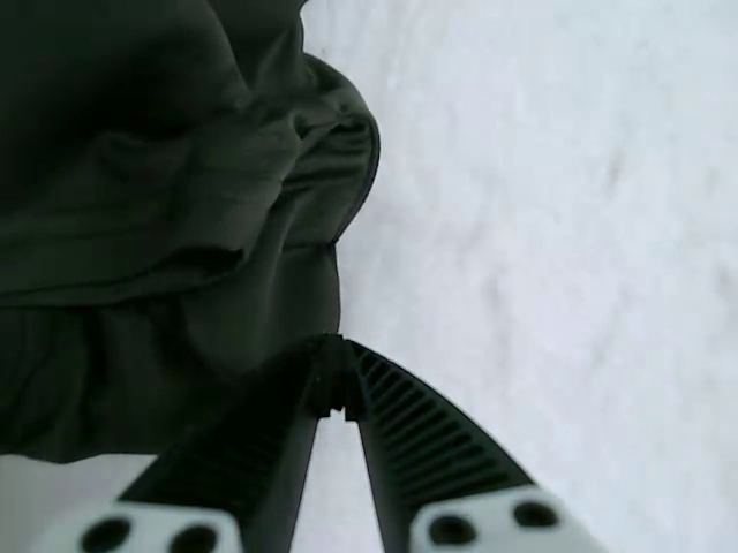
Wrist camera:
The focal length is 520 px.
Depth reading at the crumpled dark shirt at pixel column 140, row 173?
11.1 cm
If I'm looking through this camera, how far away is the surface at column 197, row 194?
10.8 cm
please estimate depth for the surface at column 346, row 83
13.2 cm
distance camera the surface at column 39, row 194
10.8 cm
